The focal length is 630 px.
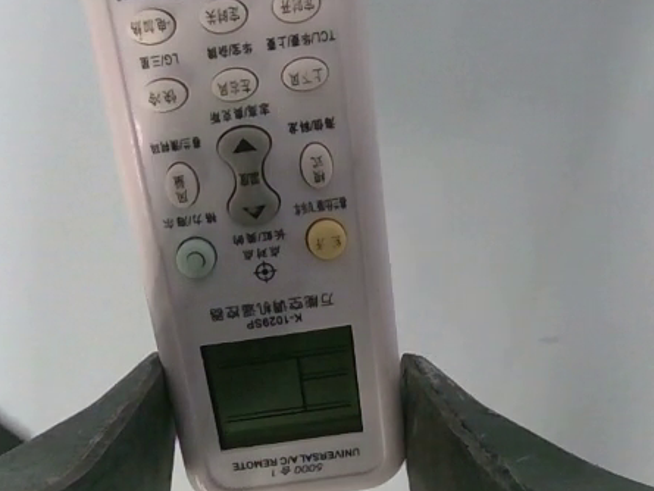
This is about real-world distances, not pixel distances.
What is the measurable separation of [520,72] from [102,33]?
164mm

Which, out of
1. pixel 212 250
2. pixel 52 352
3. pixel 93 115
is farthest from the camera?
pixel 52 352

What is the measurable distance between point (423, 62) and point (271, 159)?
151mm

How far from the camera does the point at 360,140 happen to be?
0.114 m

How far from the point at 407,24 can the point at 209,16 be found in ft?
0.507

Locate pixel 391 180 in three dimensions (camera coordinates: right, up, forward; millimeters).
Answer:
(26, 26, 260)

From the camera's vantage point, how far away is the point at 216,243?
0.117 meters

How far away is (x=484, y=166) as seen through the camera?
0.242m

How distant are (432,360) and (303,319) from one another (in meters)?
0.155

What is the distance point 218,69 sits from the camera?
10.9 cm

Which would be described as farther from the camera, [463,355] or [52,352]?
[52,352]

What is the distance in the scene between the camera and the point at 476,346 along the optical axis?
0.254 m

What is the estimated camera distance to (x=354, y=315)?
0.121 metres

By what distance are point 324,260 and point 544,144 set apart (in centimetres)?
14.2

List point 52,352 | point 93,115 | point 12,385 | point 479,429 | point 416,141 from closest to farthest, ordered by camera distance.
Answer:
point 479,429 → point 416,141 → point 93,115 → point 52,352 → point 12,385

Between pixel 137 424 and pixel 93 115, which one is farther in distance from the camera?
pixel 93 115

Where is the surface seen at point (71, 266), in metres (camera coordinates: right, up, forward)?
(-0.148, -0.012, 0.359)

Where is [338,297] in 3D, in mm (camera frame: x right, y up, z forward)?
(2, -10, 120)

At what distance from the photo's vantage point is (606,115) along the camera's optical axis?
220mm

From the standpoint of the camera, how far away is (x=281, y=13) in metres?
0.107

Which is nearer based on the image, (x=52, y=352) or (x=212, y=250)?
(x=212, y=250)

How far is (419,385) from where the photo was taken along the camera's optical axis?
0.395 ft

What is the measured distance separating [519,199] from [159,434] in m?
0.169
